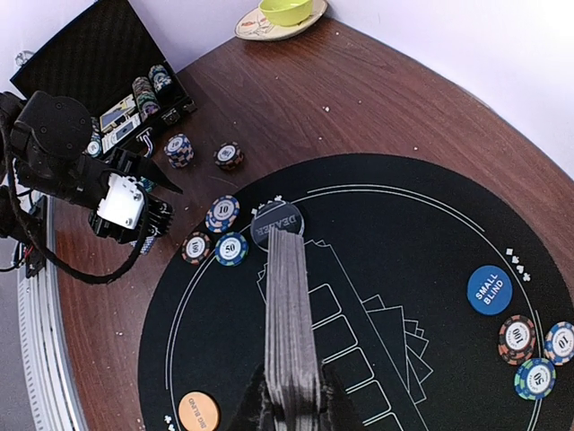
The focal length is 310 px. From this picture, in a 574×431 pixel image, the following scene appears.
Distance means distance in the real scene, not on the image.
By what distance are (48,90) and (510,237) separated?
827 mm

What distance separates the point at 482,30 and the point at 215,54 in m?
0.51

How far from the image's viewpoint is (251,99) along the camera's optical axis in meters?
0.47

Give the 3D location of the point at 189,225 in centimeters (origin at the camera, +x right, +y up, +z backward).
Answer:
(-13.1, -1.6, -38.0)

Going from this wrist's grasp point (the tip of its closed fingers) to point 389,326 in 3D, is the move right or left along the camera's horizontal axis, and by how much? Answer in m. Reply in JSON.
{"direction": "right", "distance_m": 0.089}

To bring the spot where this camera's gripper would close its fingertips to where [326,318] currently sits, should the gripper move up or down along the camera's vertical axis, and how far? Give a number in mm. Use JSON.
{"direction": "down", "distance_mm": 46}

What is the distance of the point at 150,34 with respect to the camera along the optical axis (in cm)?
53.9

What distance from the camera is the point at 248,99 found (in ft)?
1.53

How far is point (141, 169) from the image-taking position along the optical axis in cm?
30.8

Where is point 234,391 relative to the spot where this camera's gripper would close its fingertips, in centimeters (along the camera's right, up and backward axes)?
(-5.9, -12.4, -17.5)

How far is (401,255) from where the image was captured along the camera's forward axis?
28.8 cm

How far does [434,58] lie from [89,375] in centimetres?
68.1

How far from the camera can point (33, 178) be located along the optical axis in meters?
0.22

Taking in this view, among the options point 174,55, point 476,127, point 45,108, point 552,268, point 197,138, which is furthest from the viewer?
point 174,55

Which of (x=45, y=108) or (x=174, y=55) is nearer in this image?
(x=45, y=108)

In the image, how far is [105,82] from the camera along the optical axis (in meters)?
0.54

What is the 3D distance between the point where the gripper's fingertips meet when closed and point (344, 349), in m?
0.19

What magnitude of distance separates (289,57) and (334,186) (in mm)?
293

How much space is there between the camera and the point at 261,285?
1.029ft

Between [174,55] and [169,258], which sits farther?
[174,55]

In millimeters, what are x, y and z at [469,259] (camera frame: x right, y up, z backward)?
(176, -45, -265)

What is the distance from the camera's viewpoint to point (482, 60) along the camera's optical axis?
12.22 inches

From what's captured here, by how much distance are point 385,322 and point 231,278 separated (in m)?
0.17

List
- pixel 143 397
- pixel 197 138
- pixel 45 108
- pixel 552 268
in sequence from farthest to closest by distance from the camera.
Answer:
pixel 197 138 → pixel 143 397 → pixel 552 268 → pixel 45 108

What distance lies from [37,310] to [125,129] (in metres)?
0.37

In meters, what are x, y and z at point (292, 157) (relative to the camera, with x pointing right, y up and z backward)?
(0.002, 0.071, -0.385)
